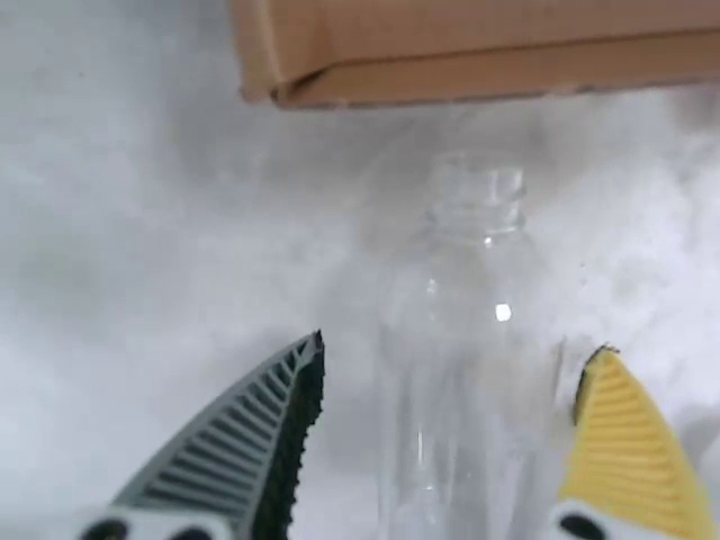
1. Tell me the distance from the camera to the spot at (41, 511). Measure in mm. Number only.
160
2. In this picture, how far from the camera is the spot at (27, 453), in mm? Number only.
152
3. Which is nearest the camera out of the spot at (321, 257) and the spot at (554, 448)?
spot at (321, 257)
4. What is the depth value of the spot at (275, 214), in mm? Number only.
128
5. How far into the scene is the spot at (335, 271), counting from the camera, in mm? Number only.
135
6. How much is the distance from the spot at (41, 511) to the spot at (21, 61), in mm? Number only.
134
